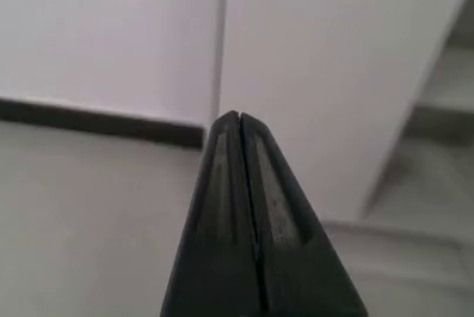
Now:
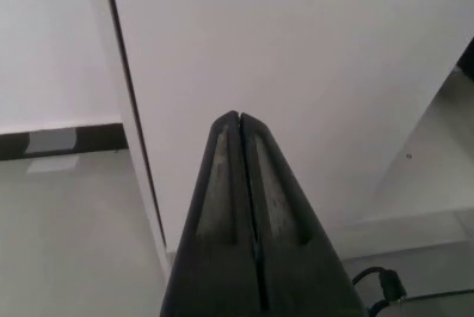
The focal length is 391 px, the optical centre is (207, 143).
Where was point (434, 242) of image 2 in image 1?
[433, 274]
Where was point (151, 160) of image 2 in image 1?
hidden
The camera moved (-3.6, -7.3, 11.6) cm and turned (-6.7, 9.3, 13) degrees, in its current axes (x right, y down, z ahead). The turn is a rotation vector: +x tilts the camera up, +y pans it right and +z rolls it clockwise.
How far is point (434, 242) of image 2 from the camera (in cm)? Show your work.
In image 1: (433, 274)
Lens distortion: small
Without the rotation = (433, 274) rotated by (6.7, -9.3, -13) degrees = (367, 176)
Shift in x = 367 - 434 = -67 px
Pixels from centre = 367 - 207 = 160 px
Depth = (focal length * move right - pixels from centre * move ahead) / shift = (391 * (-3.6) - 160 * 11.6) / (-67) = (-1407.6 - 1856) / (-67) = -3263.6 / (-67) = 48.7 cm
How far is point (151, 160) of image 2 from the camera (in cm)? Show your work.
In image 1: hidden, so can't triangulate
Estimated depth ~ 26.0 cm
